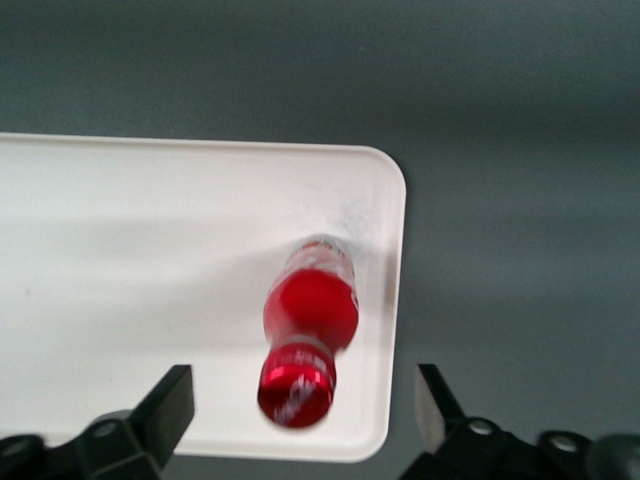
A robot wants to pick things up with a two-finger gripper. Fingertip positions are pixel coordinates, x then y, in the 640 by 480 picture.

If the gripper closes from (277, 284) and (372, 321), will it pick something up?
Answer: No

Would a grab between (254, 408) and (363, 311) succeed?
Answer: Yes

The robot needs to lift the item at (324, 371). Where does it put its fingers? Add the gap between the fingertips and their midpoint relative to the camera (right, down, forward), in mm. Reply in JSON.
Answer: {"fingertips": [[243, 334], [361, 347]], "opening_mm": 50, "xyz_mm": [-9, 42, 161]}

